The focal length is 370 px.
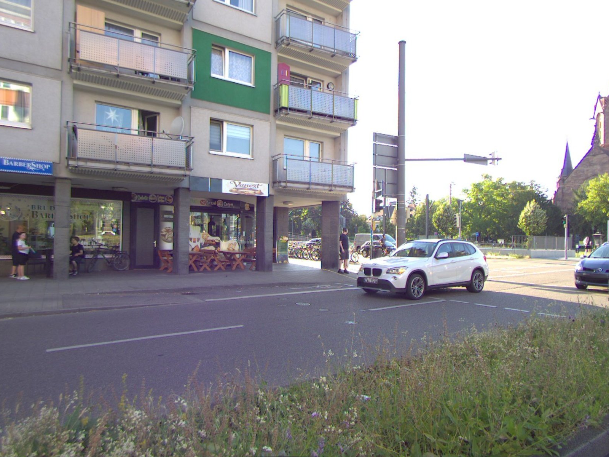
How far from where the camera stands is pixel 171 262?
13.7 m

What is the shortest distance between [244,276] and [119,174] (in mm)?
5317

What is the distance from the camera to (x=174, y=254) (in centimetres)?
1348

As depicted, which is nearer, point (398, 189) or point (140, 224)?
point (140, 224)

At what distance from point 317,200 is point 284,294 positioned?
31.7ft

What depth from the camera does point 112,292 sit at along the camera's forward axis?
9.42m

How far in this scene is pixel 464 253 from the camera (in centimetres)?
1123

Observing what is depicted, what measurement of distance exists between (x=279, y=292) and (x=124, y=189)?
8.76 meters

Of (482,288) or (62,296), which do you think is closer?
(62,296)

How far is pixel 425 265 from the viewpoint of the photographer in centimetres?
1012

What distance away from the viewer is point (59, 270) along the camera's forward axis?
1137cm

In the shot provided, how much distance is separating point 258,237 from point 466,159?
47.5ft

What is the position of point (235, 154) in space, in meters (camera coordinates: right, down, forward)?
(-2.71, -2.77, 14.56)

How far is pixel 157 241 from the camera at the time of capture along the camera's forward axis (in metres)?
15.7

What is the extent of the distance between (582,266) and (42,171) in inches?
658

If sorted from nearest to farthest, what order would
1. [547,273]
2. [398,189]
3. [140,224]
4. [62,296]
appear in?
1. [62,296]
2. [140,224]
3. [547,273]
4. [398,189]

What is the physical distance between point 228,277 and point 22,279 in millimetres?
5984

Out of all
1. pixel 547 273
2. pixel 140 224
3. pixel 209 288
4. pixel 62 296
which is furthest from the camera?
pixel 547 273

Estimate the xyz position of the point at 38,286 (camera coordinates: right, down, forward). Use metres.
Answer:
(-6.95, 1.46, 9.45)

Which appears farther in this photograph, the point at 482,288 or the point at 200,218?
the point at 200,218

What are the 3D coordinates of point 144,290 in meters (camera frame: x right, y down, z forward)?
(-4.41, 1.64, 10.13)

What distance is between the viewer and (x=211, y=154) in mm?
14050

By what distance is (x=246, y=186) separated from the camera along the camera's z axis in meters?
14.9
